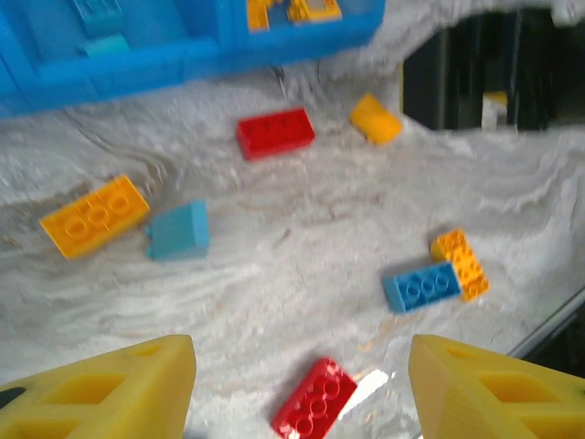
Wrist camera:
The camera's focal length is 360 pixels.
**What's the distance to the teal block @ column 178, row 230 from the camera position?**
250 mm

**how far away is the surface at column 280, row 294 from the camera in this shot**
295 mm

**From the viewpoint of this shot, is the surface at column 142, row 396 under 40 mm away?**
no

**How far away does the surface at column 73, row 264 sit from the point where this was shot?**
258 mm

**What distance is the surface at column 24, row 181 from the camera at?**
264 mm

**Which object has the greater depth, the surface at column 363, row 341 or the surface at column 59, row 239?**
the surface at column 363, row 341

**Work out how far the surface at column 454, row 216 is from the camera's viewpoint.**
371 mm

